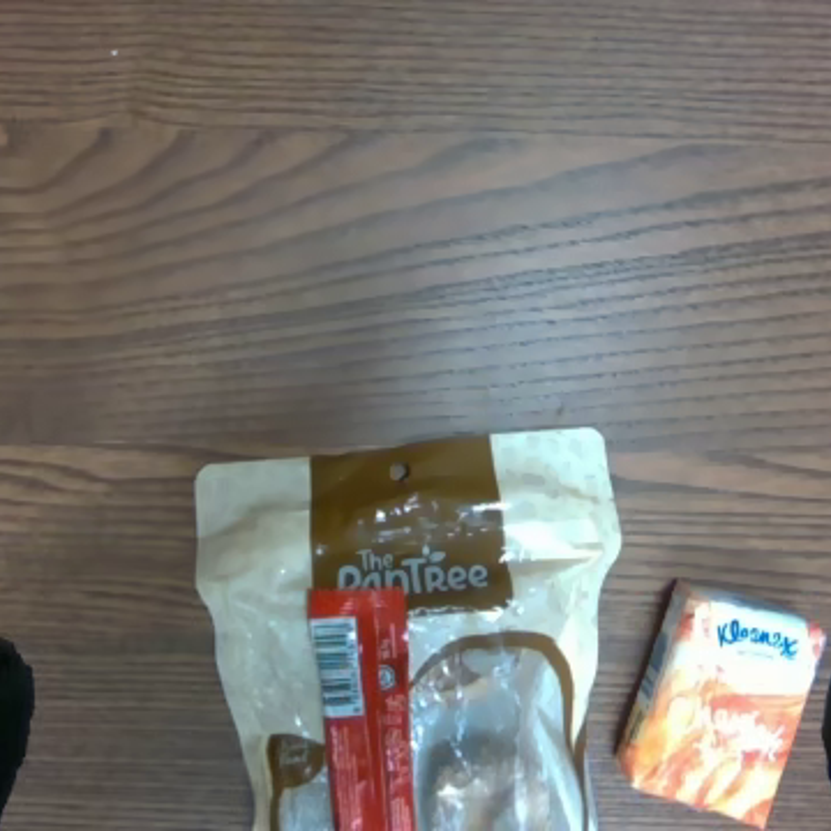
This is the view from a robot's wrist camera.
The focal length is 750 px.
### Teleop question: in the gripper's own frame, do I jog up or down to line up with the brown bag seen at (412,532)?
down

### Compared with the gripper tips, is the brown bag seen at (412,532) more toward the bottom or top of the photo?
top

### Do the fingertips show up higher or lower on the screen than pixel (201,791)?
higher

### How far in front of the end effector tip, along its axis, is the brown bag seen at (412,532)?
~0.154 meters

